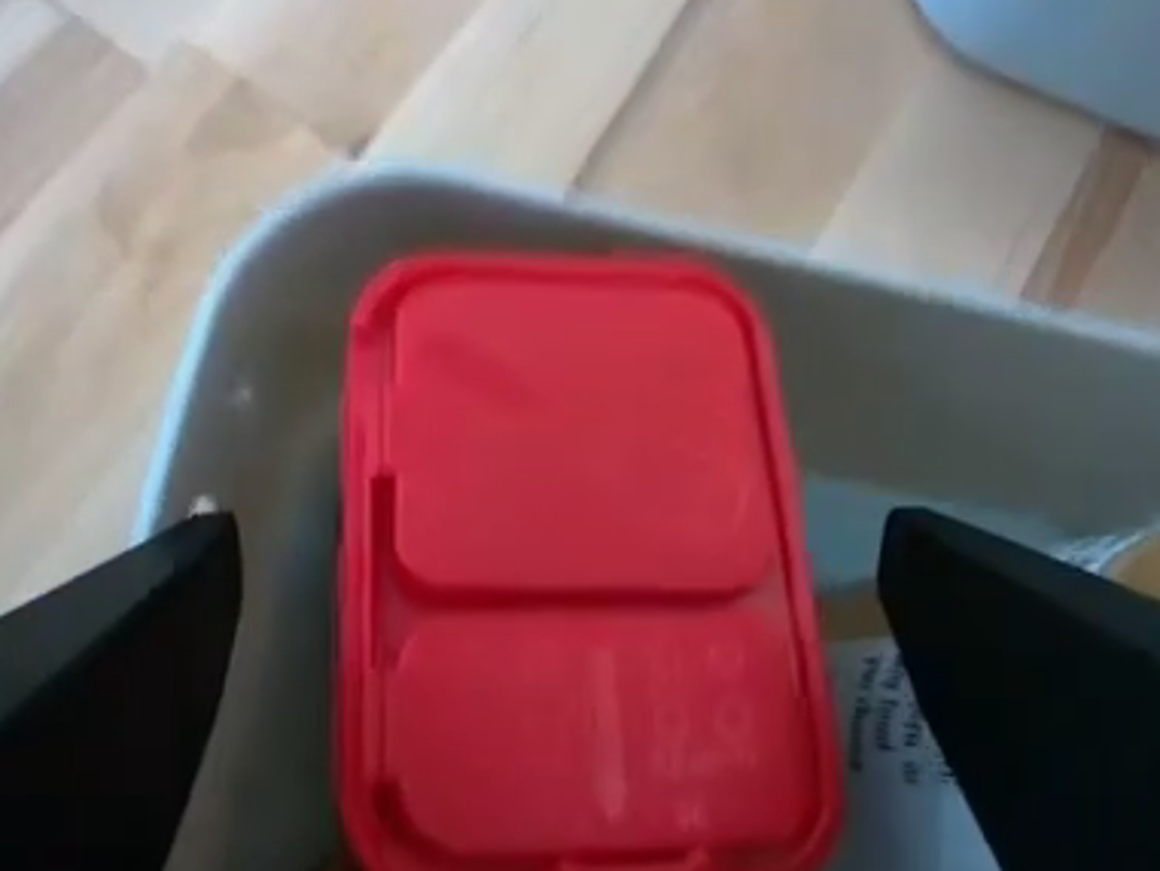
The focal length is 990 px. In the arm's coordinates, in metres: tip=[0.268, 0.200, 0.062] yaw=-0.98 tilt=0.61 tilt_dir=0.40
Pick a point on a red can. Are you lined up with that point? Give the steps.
Red can: at (576, 580)
Going straight down, the gripper lands at: (565, 550)
Error right in the picture ≈ -0.002 m
Error up in the picture ≈ -0.003 m
Picture right, in the arm's axes = (cos(yaw), sin(yaw)) = (cos(-0.98), sin(-0.98)) = (0.557, -0.830)
Picture up, in the arm's axes = (-sin(yaw), cos(yaw)) = (0.830, 0.557)
Move = error right × picture right + error up × picture up = -0.002 × (0.557, -0.830) + (-0.003) × (0.830, 0.557) = (-0.004, 0.000) m
Goal = tip + move = (0.268, 0.200) + (-0.004, 0.000) = (0.264, 0.200) m
Length of the move = √((-0.004)² + 0.000²) = 0.004 m
Lined up (within 0.02 m)? 0.004 < 0.02, so yes
